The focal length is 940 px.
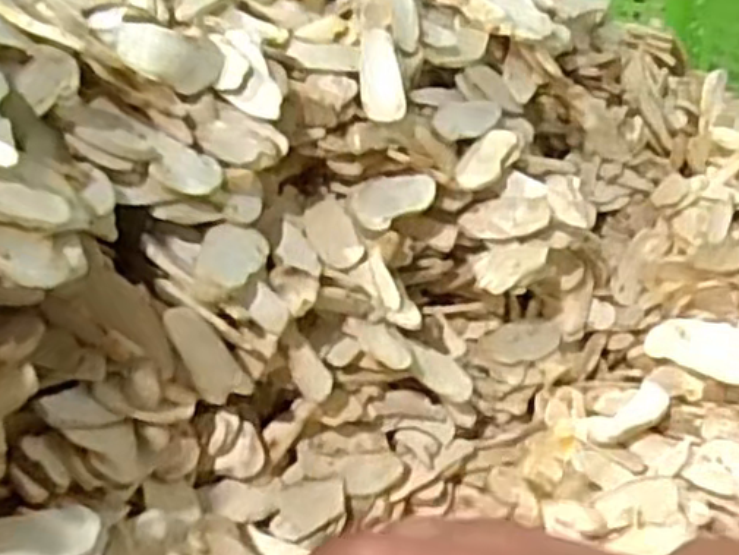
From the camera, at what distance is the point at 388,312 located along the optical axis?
41.4cm

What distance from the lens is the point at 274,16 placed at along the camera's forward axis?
465 millimetres

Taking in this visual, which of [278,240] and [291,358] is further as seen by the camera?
[278,240]

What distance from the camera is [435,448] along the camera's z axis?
43.7 centimetres

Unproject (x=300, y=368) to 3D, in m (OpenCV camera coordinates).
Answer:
(-0.028, 0.038, 0.392)

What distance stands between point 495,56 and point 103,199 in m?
0.242

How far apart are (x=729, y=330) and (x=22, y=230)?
343mm

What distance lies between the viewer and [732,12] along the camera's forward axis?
26.61 inches

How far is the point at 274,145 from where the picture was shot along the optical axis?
1.290 feet

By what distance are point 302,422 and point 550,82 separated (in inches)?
9.00

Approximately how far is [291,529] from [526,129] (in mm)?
240

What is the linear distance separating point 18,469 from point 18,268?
2.84 inches

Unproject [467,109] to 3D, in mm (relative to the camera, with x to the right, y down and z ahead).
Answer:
(48, -82, 459)

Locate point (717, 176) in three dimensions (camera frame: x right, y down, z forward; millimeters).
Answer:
(218, -63, 575)

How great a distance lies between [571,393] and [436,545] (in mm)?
164

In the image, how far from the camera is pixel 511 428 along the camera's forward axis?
18.15 inches

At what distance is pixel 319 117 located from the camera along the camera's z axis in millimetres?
419

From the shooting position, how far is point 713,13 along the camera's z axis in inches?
26.66

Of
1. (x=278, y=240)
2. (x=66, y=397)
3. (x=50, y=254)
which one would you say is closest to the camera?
(x=50, y=254)

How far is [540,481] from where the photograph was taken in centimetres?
43.8

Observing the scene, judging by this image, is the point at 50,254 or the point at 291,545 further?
the point at 291,545

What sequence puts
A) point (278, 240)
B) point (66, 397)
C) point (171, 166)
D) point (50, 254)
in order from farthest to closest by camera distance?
point (278, 240)
point (171, 166)
point (66, 397)
point (50, 254)

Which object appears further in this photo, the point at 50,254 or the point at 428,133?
the point at 428,133
